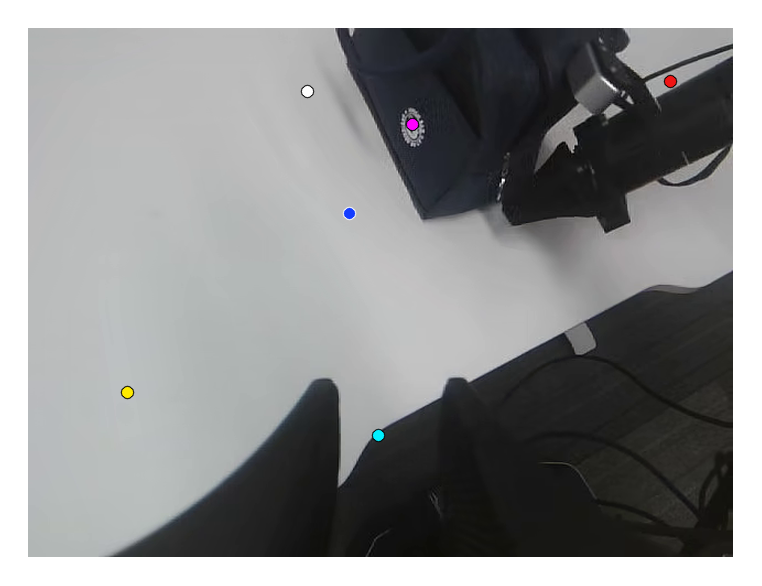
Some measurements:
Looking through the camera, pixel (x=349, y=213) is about 21.4 in away.
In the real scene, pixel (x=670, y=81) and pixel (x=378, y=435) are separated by 21.3 in, point to point.
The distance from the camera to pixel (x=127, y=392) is 18.0 in.
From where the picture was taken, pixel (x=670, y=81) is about 25.8 in away.
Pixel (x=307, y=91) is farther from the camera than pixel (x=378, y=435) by 4.5 in.
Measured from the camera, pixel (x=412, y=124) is 19.6 in away.
